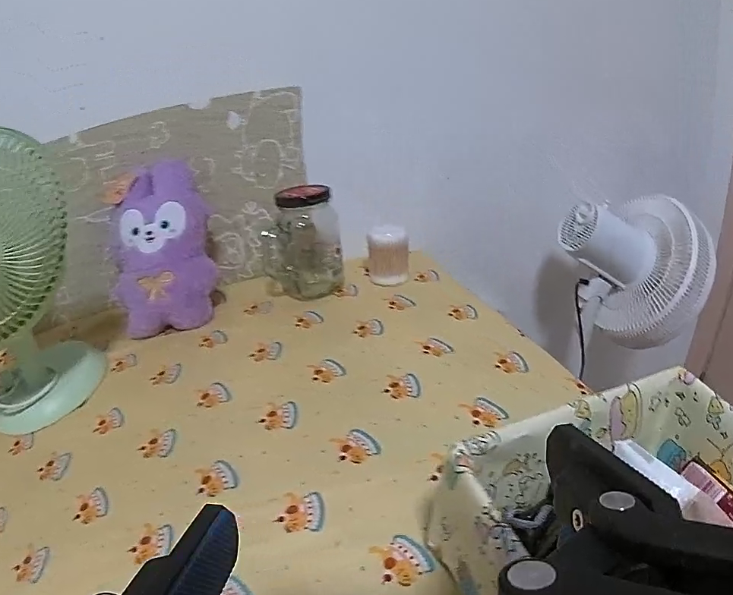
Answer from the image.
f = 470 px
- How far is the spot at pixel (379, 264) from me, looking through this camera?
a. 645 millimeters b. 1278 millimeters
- a. 645 millimeters
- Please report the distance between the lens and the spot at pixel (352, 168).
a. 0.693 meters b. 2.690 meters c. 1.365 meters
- a. 0.693 meters
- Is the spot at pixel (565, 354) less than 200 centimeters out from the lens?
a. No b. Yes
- b. Yes
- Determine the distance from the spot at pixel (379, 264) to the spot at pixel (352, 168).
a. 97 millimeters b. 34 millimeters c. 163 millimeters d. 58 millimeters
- c. 163 millimeters
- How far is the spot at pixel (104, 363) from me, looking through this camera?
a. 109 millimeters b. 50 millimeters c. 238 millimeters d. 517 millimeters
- d. 517 millimeters
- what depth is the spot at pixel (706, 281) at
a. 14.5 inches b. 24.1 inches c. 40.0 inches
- b. 24.1 inches
